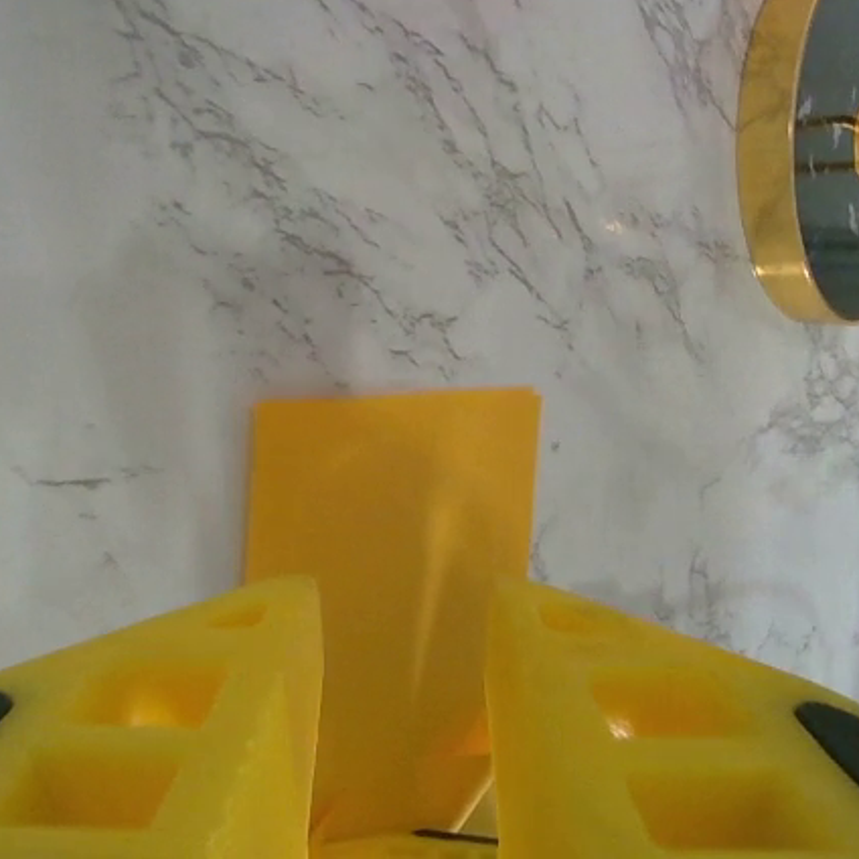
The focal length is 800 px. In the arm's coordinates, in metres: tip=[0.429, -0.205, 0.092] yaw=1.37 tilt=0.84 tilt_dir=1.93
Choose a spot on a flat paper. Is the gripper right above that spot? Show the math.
Flat paper: pixel (394, 475)
Where the gripper would land: (122, 487)
Gap right in the image ≈ 0.070 m
Gap up in the image ≈ -0.008 m
Image right, in the arm's axes = (cos(yaw), sin(yaw)) = (cos(1.37), sin(1.37)) = (0.199, 0.980)
Image up, in the arm's axes = (-sin(yaw), cos(yaw)) = (-0.980, 0.199)
Move = gap right * image right + gap up * image up = 0.070 * (0.199, 0.980) + (-0.008) * (-0.980, 0.199) = (0.022, 0.067) m
Target = tip + move = (0.429, -0.205) + (0.022, 0.067) = (0.451, -0.138) m
Distance to move = sqrt(0.022^2 + 0.067^2) = 0.071 m
Lined up (within 0.02 m)? 0.071 >= 0.02, so no
